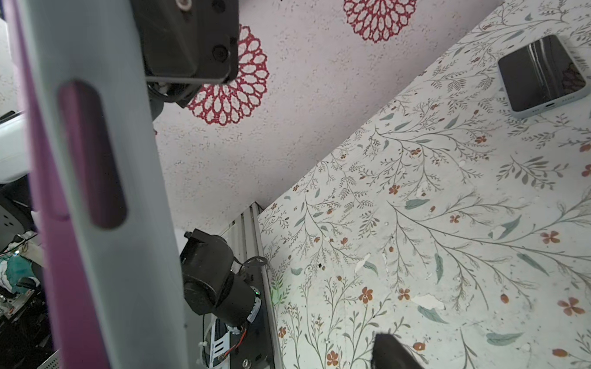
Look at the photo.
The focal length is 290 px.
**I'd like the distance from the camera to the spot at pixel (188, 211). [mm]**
Roughly 722 mm

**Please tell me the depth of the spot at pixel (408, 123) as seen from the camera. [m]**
Roughly 0.548 m

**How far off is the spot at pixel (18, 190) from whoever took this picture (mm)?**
Roughly 350 mm

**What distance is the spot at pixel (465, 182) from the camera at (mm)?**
Roughly 383 mm

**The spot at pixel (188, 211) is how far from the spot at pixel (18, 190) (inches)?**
Roughly 15.2 in

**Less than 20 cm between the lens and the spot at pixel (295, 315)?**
No

